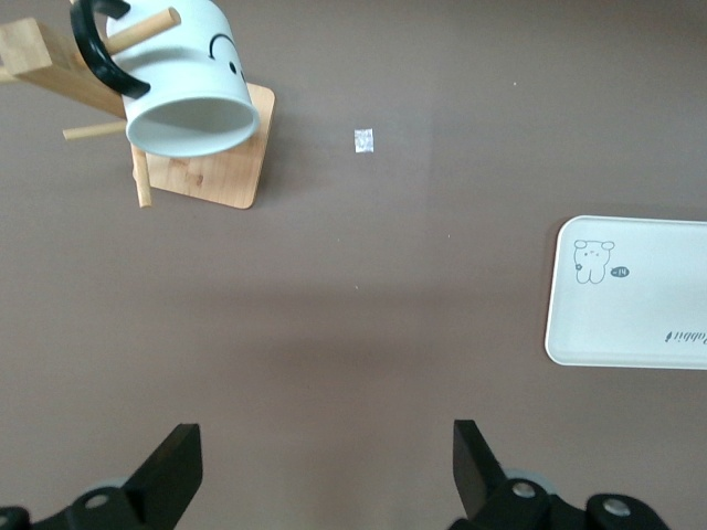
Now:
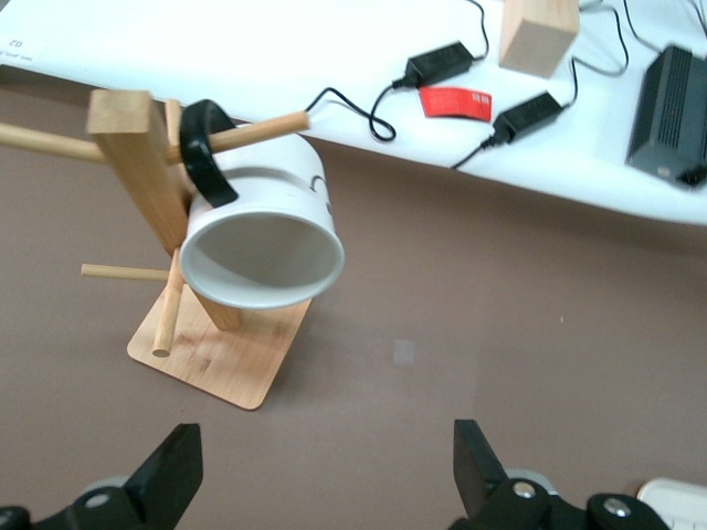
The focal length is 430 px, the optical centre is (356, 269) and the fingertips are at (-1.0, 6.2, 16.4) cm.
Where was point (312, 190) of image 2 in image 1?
[212, 58]
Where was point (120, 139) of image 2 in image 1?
[36, 72]
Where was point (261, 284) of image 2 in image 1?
[206, 132]
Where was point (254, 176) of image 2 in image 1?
[157, 60]
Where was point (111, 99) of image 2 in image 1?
[9, 36]
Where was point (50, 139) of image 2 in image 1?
out of view
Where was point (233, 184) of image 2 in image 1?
[142, 76]
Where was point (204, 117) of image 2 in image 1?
[92, 16]
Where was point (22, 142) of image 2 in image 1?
out of view
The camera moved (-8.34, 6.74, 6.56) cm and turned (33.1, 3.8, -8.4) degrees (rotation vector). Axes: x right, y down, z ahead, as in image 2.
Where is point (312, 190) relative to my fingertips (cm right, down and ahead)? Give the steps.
Same point in image 1: (212, 58)
Lens distortion: small
Without the rotation = (212, 58) rotated by (-33.1, -3.8, 8.4) degrees = (209, 300)
Parallax in y = 300 - 190 = 110 px
Pixels from centre = 300 - 269 = 31 px
Depth = (focal length * move down - pixels from centre * move ahead) / parallax = (430 * 6.74 - 31 * 6.56) / 110 = (2898.2 - 203.36) / 110 = 2694.84 / 110 = 24.5 cm
Right of the camera = (x - centre x) * depth / focal length = (312 - 356) * 24.5 / 430 = -2.5 cm
Down from the camera = (y - centre y) * depth / focal length = (190 - 269) * 24.5 / 430 = -4.5 cm
From the fingertips = (right, down, depth) - fingertips = (-2.5, -4.5, 24.5) - (-1.0, 6.2, 16.4) = (-1.5, -10.7, 8.1) cm
If I closed now, would that point be between the fingertips? no
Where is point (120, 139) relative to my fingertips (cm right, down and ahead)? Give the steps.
Same point in image 1: (36, 72)
Lens distortion: small
Without the rotation = (36, 72) rotated by (-33.1, -3.8, 8.4) degrees = (41, 286)
Parallax in y = 286 - 139 = 147 px
Pixels from centre = 286 - 269 = 17 px
Depth = (focal length * move down - pixels from centre * move ahead) / parallax = (430 * 6.74 - 17 * 6.56) / 147 = (2898.2 - 111.52) / 147 = 2786.68 / 147 = 19.0 cm
Right of the camera ~ -10.6 cm
Down from the camera ~ -5.8 cm
From the fingertips = (right, down, depth) - fingertips = (-10.6, -5.8, 19.0) - (-1.0, 6.2, 16.4) = (-9.6, -12.0, 2.6) cm
If I closed now, would that point be between the fingertips? no
